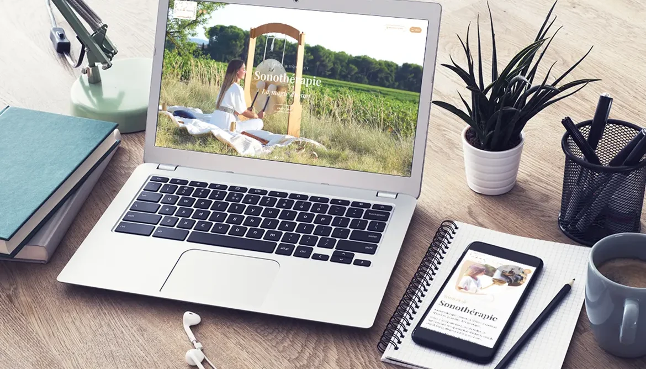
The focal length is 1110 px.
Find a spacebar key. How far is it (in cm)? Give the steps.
Position in the image: (232, 242)
Opposite edges: (189, 236), (275, 247)
Apparent size = sqrt((275 - 189)^2 + (247 - 236)^2) = 87 px
Physical size ≈ 9.8 cm
Depth = focal length * physical size / apparent size = 1110 * 9.8 / 87 = 125.0 cm
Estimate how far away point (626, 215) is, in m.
1.225
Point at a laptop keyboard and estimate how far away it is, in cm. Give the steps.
Position in the image: (258, 221)
Opposite edges: (130, 207), (382, 232)
Apparent size = sqrt((382 - 130)^2 + (232 - 207)^2) = 253 px
Physical size ≈ 29.2 cm
Depth = focal length * physical size / apparent size = 1110 * 29.2 / 253 = 128.1 cm
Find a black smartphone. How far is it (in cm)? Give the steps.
Position in the image: (478, 301)
Opposite edges: (437, 349), (521, 253)
Apparent size = sqrt((521 - 437)^2 + (349 - 253)^2) = 128 px
Physical size ≈ 13.4 cm
Depth = focal length * physical size / apparent size = 1110 * 13.4 / 128 = 116.2 cm
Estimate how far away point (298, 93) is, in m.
1.332
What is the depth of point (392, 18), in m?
1.306
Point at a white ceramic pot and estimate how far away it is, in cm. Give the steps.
Position in the image: (491, 167)
Opposite edges: (464, 162), (517, 174)
Apparent size = sqrt((517 - 464)^2 + (174 - 162)^2) = 54 px
Physical size ≈ 6.4 cm
Depth = focal length * physical size / apparent size = 1110 * 6.4 / 54 = 131.6 cm
